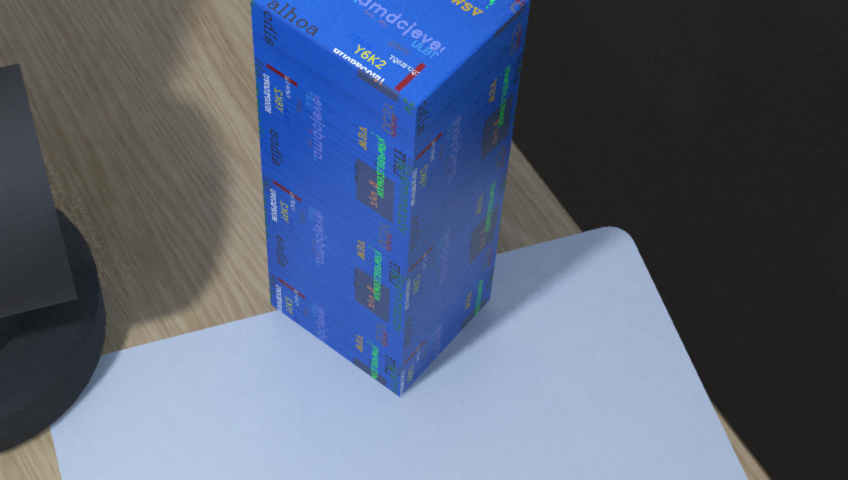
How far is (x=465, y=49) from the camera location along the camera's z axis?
1.971ft

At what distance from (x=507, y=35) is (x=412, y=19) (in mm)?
37

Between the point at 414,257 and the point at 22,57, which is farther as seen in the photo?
the point at 22,57

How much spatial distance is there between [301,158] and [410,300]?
7.7cm

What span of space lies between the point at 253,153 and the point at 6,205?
0.672 feet

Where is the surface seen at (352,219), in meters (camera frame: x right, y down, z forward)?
(-0.029, -0.008, 0.672)

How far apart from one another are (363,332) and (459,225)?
76mm

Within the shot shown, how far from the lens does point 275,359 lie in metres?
0.766

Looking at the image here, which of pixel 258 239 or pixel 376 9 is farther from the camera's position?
pixel 258 239

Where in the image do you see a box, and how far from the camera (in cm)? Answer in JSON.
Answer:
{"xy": [385, 167], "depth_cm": 62.7}

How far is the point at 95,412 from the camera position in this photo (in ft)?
2.451

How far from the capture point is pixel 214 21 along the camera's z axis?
2.887 ft

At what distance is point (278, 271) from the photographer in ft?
2.465

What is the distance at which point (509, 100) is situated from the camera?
659 millimetres

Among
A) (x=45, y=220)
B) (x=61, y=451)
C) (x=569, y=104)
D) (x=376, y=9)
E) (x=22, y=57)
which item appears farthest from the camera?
(x=569, y=104)

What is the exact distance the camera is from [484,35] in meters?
0.605

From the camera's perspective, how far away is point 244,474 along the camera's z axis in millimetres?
733

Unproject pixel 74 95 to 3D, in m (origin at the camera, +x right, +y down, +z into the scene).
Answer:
(-0.177, -0.073, 0.848)
